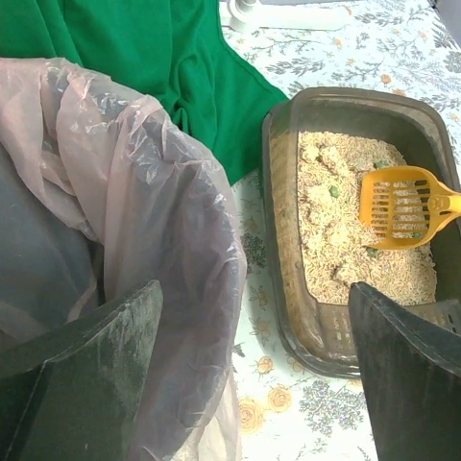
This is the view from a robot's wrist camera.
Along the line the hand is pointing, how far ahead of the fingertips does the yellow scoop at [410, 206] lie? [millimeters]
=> About 267mm, forward only.
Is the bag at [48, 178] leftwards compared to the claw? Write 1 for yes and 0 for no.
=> 1
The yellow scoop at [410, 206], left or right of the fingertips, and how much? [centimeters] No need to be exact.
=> 18cm right.
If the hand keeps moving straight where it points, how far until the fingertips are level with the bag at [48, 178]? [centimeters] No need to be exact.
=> Around 11cm forward.
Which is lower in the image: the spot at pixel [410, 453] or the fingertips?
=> The spot at pixel [410, 453] is lower in the image.
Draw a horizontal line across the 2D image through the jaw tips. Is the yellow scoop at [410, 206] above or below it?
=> In the 2D image, the yellow scoop at [410, 206] is above the jaw tips.
